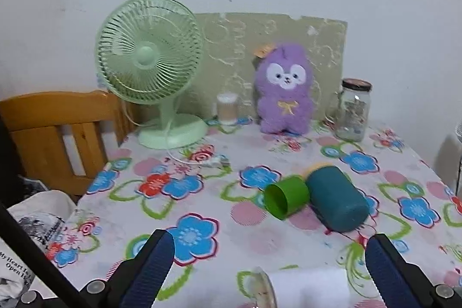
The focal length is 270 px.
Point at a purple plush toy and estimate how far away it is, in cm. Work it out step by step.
Location: (285, 93)
Edge pixels: (255, 90), (311, 88)
Apparent size = √((311 - 255)² + (90 - 88)²) = 56 px
True size ≈ 13.6 cm
Distance from the camera = focal length × true size / apparent size = 270 × 13.6 / 56 = 65.6 cm
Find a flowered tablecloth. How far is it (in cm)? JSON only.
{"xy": [196, 201], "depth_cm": 41.3}
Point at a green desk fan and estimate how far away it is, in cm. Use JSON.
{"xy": [151, 63], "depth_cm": 42.5}
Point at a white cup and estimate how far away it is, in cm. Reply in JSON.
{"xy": [306, 300], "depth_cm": 20.8}
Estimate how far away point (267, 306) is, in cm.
23.5
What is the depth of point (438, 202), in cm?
42.0
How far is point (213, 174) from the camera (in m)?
0.483
